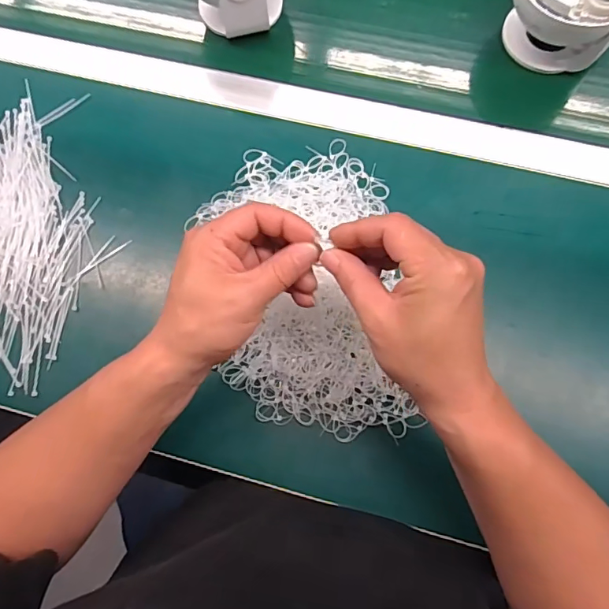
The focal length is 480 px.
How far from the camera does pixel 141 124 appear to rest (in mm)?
493

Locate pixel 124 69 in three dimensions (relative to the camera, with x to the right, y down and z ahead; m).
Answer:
(-0.227, -0.296, 0.584)

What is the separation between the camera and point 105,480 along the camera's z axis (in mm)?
331

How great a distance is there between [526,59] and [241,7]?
11.96 inches

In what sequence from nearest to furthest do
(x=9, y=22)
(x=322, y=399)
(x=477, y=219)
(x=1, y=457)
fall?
(x=1, y=457), (x=322, y=399), (x=477, y=219), (x=9, y=22)

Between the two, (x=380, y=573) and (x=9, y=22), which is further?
(x=9, y=22)

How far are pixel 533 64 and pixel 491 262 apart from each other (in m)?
0.233

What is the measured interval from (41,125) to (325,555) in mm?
487

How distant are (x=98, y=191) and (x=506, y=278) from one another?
0.407m

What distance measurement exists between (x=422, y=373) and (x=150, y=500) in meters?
0.399

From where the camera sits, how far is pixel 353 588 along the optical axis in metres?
0.289

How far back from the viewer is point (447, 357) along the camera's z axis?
0.267 meters

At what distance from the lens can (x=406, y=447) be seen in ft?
1.327

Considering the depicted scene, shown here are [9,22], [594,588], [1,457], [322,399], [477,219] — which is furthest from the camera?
[9,22]

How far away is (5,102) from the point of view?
19.37 inches

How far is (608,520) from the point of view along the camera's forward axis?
302 mm

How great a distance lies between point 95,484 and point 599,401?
1.331 ft

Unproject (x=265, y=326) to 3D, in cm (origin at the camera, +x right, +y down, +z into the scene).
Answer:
(-3.5, 1.8, 41.5)

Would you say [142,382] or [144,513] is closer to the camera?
[142,382]

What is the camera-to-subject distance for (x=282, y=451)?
41.4 cm

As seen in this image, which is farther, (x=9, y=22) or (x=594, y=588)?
(x=9, y=22)

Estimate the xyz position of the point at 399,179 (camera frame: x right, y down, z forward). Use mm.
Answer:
(93, -124, 467)

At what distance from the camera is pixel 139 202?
472mm
